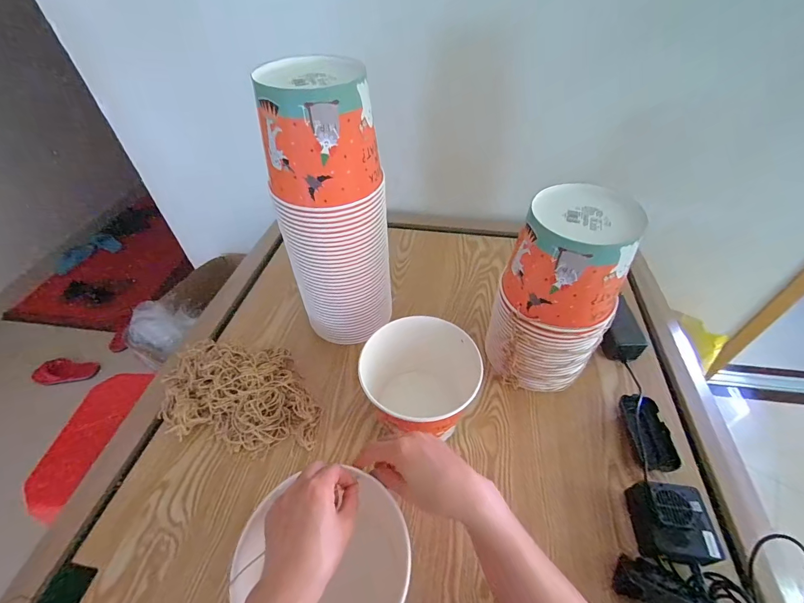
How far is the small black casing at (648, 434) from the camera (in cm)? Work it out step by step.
Edges: (632, 394), (663, 472)
True span ≈ 12.2 cm
Apparent span = sqrt((663 - 632)^2 + (472 - 394)^2) = 84 px
Focal length ≈ 360 px
Distance = focal length * true span / apparent span = 360 * 12.2 / 84 = 52.3 cm
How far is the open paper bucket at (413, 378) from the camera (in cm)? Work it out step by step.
Edges: (357, 374), (483, 374)
True span ≈ 17.6 cm
Apparent span = 483 - 357 = 126 px
Distance = focal length * true span / apparent span = 360 * 17.6 / 126 = 50.3 cm
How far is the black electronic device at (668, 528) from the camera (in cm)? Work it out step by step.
Edges: (625, 490), (724, 559)
True span ≈ 14.5 cm
Apparent span = sqrt((724 - 625)^2 + (559 - 490)^2) = 121 px
Distance = focal length * true span / apparent span = 360 * 14.5 / 121 = 43.1 cm
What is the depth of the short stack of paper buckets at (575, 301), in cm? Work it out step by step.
Edges: (596, 185), (525, 389)
True span ≈ 31.6 cm
Apparent span = sqrt((596 - 525)^2 + (389 - 185)^2) = 216 px
Distance = focal length * true span / apparent span = 360 * 31.6 / 216 = 52.7 cm
